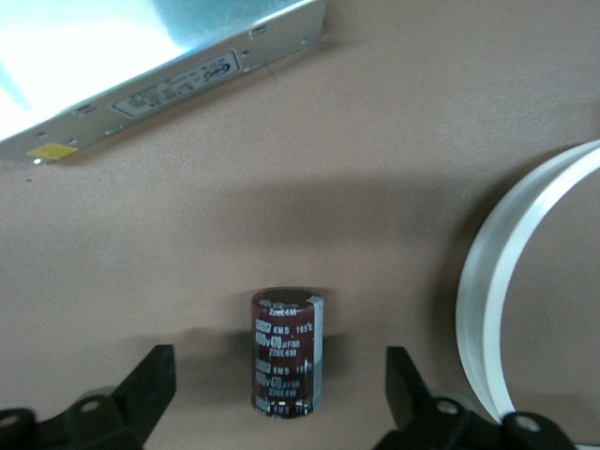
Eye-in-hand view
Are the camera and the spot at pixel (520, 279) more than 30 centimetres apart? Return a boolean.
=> False
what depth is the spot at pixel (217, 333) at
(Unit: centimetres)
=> 17 centimetres.
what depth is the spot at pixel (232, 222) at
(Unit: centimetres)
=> 16 centimetres.
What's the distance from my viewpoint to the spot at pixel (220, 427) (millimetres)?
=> 171 millimetres.
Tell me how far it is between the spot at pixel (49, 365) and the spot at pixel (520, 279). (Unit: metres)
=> 0.22 metres.
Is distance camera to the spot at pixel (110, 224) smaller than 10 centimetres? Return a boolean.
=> False
